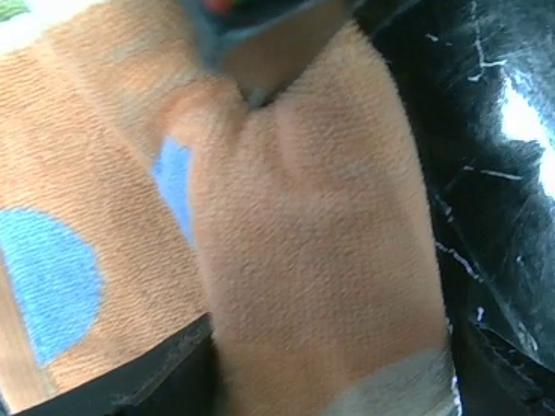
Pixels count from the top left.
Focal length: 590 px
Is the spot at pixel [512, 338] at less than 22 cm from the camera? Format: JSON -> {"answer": true}
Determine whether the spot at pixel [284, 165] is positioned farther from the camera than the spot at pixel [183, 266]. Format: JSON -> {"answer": false}
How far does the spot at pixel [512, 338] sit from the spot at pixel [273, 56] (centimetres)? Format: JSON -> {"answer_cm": 11.7}
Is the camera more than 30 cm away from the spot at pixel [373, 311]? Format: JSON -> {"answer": false}
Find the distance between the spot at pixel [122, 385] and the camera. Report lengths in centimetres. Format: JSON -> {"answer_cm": 9.9}
